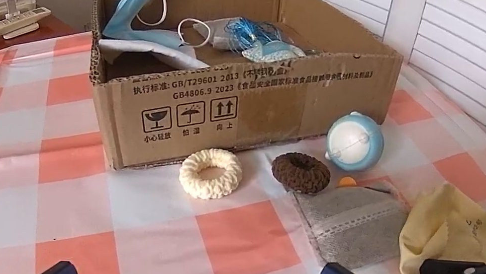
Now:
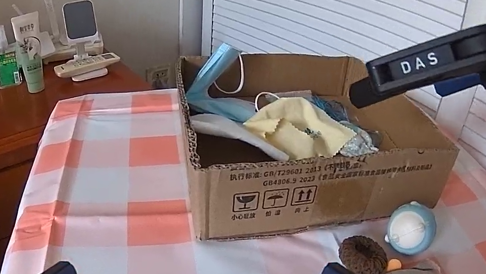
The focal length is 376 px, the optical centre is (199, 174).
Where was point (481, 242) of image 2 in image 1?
[439, 159]
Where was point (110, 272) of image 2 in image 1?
[20, 212]
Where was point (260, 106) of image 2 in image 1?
[182, 31]
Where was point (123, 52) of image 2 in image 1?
[57, 7]
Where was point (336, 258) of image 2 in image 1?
[270, 178]
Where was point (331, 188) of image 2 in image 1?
[254, 98]
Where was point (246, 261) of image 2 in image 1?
[165, 188]
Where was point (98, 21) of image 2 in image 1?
out of view
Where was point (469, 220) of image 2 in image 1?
[423, 138]
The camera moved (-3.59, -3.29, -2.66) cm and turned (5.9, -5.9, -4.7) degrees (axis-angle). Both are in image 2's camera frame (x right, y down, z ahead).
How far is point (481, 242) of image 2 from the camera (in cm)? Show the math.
Same point in image 1: (439, 159)
Lens distortion: too large to triangulate
Depth by eye ≈ 29.4 cm
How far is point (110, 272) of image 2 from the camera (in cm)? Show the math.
Same point in image 1: (20, 212)
Lens distortion: too large to triangulate
Depth by eye ≈ 28.0 cm
